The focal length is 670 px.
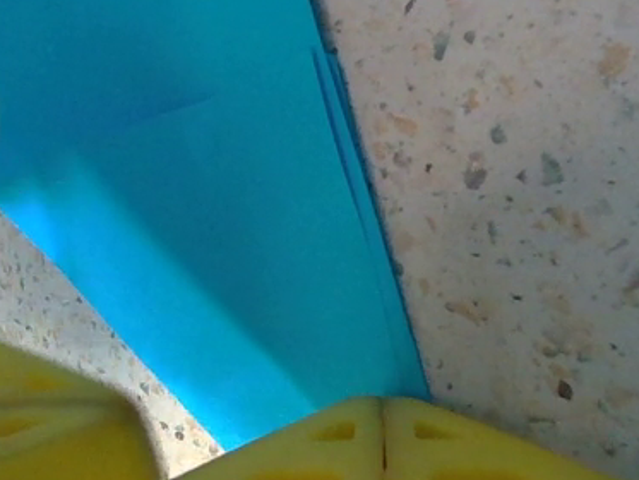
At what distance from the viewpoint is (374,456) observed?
0.247 ft

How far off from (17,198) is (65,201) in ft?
0.079

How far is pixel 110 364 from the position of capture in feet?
0.483

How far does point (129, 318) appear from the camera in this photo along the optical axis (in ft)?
0.453

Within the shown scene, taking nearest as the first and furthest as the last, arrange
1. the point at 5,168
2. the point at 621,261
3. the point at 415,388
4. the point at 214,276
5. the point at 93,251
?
the point at 621,261 → the point at 415,388 → the point at 214,276 → the point at 93,251 → the point at 5,168

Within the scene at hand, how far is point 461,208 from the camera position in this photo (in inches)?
3.27

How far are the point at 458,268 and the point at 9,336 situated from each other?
136 millimetres

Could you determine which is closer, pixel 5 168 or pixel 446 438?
pixel 446 438

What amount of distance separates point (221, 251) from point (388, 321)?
3.4 cm

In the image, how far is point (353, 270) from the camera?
0.313ft

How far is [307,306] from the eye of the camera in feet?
0.335

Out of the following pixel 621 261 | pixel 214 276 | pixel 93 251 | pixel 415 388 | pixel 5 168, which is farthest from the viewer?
pixel 5 168

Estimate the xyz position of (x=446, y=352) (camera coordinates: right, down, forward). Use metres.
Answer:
(0.017, 0.015, 0.088)

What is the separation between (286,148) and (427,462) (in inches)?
1.91

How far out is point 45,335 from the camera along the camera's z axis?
0.165 meters

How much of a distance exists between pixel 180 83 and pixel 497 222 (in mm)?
61

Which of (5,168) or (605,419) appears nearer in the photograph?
(605,419)

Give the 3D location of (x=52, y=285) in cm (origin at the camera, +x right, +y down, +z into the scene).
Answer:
(-6.1, 1.0, 15.9)

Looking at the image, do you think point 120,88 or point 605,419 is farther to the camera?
point 120,88

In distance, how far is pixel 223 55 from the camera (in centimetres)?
10.6

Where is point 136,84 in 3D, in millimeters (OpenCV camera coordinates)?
(-33, -28, 123)

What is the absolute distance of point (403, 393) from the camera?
0.093 m
